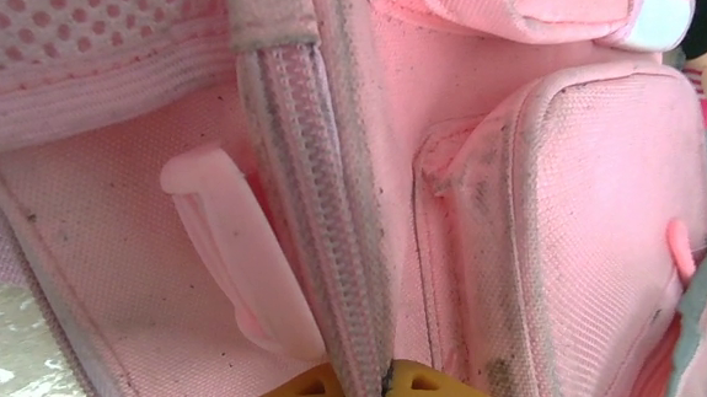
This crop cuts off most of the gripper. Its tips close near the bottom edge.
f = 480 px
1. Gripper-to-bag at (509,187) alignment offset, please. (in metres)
right by 0.041, up by 0.018
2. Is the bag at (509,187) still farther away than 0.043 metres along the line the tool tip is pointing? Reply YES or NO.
YES
